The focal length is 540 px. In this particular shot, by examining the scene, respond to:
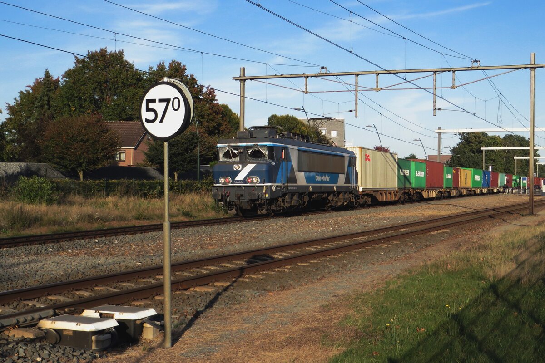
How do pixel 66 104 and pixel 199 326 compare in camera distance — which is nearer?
pixel 199 326

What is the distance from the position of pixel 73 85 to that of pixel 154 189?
44.9 m

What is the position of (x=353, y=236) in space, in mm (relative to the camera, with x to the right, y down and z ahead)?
(2503, 1699, 16844)

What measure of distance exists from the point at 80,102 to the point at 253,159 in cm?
5461

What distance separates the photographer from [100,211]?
74.0 feet

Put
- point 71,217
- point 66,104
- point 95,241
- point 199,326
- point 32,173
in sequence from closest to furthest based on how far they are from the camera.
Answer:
point 199,326 → point 95,241 → point 71,217 → point 32,173 → point 66,104

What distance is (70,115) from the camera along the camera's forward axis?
2721 inches

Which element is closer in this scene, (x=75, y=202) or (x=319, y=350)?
(x=319, y=350)

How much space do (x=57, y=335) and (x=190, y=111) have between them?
2.84m

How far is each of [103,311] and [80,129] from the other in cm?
3677

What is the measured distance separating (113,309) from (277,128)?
77.8 feet

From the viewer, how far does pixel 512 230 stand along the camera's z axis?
2000 cm

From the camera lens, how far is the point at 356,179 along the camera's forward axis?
31.7 metres

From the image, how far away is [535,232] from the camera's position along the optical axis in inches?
712

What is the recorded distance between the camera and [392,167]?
122ft

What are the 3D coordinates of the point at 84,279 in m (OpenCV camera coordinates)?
(-3.25, 1.70, 9.36)

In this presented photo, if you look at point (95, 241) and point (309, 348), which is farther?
point (95, 241)

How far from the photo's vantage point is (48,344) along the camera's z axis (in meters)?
5.93

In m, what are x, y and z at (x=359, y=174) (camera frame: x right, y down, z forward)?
(5.19, -0.44, 32.19)

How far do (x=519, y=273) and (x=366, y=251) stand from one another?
16.6ft

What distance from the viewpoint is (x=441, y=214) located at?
2945cm

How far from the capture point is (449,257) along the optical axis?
12.1 metres

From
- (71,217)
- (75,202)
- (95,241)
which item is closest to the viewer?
(95,241)
